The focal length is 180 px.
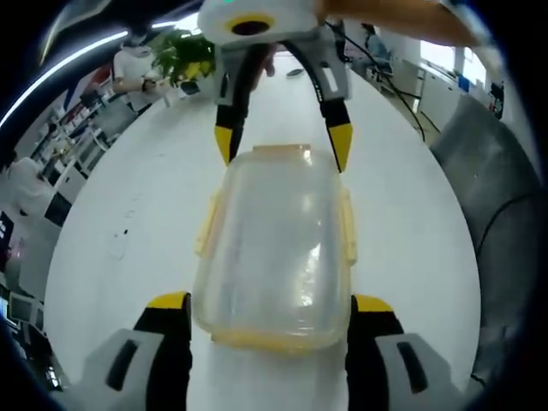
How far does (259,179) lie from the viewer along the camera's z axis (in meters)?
0.179

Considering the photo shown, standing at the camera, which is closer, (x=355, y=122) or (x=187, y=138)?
(x=355, y=122)

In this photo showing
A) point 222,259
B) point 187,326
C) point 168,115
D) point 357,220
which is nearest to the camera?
point 187,326

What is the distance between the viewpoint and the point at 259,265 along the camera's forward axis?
0.457ft

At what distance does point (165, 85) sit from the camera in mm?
514

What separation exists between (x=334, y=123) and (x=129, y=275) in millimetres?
327

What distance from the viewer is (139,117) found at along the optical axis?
2.424ft

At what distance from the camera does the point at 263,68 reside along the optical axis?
13.3 cm

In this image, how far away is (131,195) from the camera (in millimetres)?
308

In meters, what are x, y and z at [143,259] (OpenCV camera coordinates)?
(-0.191, 0.070, 0.216)

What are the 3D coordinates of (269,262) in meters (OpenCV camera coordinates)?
(-0.001, 0.040, 0.141)

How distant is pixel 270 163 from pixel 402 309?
0.214 metres

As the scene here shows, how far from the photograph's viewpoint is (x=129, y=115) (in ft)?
4.677

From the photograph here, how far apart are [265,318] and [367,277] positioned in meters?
0.116

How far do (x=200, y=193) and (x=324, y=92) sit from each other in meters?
0.222

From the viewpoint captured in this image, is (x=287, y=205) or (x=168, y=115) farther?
(x=168, y=115)

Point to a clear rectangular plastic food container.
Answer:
[274, 244]

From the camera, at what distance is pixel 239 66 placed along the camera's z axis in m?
0.119
